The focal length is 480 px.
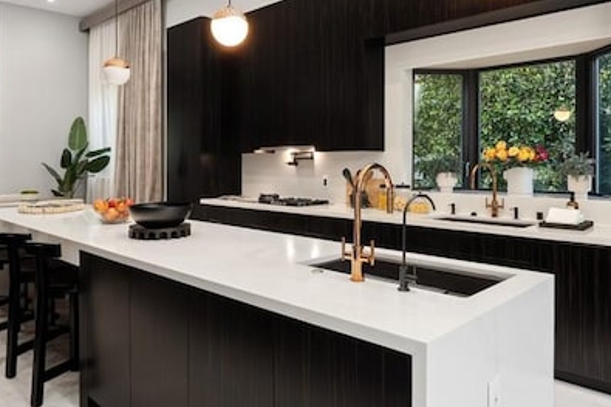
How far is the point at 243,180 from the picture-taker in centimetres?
571

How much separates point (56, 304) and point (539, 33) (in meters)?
4.33

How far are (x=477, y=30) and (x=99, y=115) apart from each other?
6.35 m

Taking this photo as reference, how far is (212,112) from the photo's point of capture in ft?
17.3

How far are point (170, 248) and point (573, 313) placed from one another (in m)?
2.25

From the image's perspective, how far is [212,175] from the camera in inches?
211

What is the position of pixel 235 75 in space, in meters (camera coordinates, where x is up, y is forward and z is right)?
(1.46, 5.33, -0.79)

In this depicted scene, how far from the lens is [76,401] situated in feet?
9.10

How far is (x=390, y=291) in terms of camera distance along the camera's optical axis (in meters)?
1.57

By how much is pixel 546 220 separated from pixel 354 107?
1.82 m

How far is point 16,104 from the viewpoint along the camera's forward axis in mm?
7376

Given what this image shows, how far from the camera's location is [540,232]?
2.85 meters

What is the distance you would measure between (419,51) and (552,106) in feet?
3.68

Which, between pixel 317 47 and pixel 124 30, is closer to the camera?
pixel 317 47

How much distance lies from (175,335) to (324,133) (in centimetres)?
277

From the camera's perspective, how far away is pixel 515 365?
1.51 m

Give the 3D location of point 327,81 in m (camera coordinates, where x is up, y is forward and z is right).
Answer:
(1.13, 4.31, 0.20)

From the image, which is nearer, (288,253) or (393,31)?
(288,253)

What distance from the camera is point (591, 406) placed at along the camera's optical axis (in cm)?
264

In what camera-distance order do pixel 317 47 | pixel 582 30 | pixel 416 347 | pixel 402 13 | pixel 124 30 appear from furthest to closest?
1. pixel 124 30
2. pixel 317 47
3. pixel 402 13
4. pixel 582 30
5. pixel 416 347

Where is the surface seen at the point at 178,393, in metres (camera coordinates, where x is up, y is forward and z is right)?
(-0.75, 1.97, -0.50)

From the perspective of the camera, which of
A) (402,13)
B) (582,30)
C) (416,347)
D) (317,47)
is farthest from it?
(317,47)
